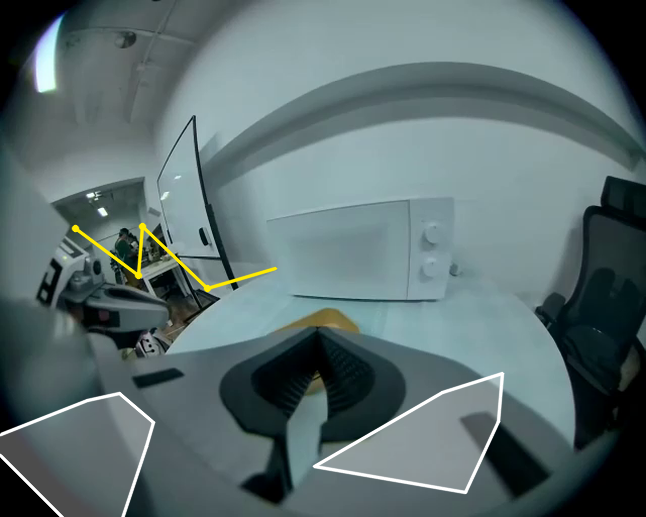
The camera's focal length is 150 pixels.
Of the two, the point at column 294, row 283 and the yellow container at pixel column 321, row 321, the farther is the point at column 294, row 283.
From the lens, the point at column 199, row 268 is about one thousand seven hundred ninety-one millimetres away.
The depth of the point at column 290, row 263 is four hundred twenty-eight millimetres.
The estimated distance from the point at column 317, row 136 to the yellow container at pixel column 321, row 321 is seven hundred eighty-two millimetres.
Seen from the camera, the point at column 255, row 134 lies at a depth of six hundred seventy-seven millimetres.
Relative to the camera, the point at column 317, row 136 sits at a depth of six hundred twenty-nine millimetres.
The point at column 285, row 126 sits six hundred fifty-nine millimetres from the camera.
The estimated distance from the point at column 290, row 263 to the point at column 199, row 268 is two thousand one hundred twenty-four millimetres.
